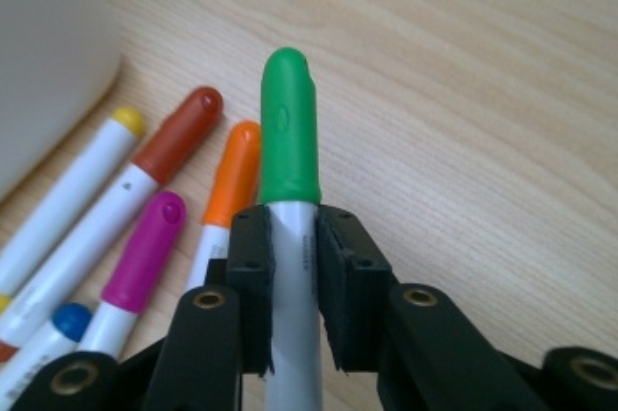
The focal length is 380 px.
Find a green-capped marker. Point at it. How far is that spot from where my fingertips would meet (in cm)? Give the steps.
Where the fingertips would meet: pixel (288, 238), depth ≈ 11.2 cm
Green-capped marker: pixel (289, 132), depth ≈ 10.1 cm
Ahead = object depth - fingertip depth = 10.1 - 11.2 = -1.1 cm
Right of the fingertips ≈ -0.1 cm
Down from the fingertips ≈ -2.9 cm
Total distance = √(ahead² + right² + down²) = √((-1.1)² + (-0.1)² + (-2.9)²) = 3.1 cm
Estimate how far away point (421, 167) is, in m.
0.160
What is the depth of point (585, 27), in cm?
17.5
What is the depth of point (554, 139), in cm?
16.0
